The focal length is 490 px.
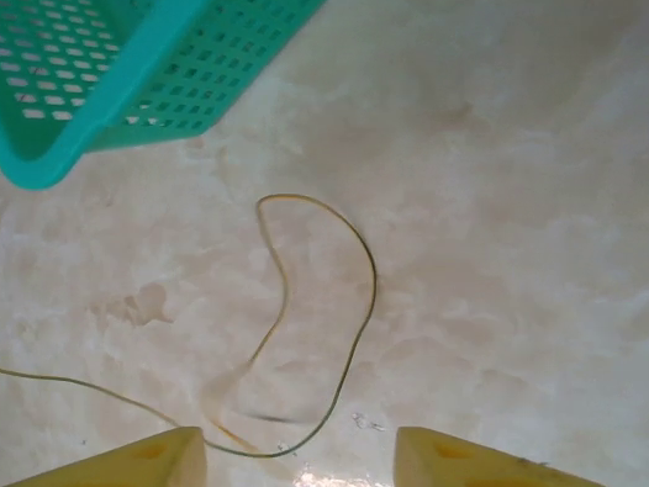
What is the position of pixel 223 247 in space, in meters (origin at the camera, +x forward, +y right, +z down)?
(0.282, -0.059, 0.002)

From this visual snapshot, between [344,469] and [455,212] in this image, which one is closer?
[455,212]

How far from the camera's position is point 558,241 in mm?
204

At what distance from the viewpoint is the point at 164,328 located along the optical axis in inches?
11.95

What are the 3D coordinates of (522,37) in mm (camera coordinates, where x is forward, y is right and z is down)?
(211, 83, -86)

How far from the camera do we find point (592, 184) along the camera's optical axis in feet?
0.651

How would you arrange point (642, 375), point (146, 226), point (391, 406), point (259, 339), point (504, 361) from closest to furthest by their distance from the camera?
point (642, 375) → point (504, 361) → point (391, 406) → point (259, 339) → point (146, 226)

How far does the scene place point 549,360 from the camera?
0.204m

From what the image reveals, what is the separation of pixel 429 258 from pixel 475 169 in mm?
44

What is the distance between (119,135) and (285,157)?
0.086 m

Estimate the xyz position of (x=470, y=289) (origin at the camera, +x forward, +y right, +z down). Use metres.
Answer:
(0.219, 0.065, 0.020)

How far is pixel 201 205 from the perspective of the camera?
29.0 centimetres

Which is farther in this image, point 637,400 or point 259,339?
point 259,339

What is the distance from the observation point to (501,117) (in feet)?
0.703

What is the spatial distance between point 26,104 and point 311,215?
14.7 cm

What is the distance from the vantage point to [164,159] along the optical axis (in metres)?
0.304

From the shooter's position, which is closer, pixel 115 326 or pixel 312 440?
pixel 312 440

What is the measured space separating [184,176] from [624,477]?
265mm

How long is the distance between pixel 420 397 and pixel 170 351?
0.525 ft

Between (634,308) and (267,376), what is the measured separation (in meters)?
0.177

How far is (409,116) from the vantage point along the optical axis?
9.16 inches

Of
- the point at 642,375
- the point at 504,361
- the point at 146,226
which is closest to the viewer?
the point at 642,375

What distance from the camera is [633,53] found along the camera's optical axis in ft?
0.634
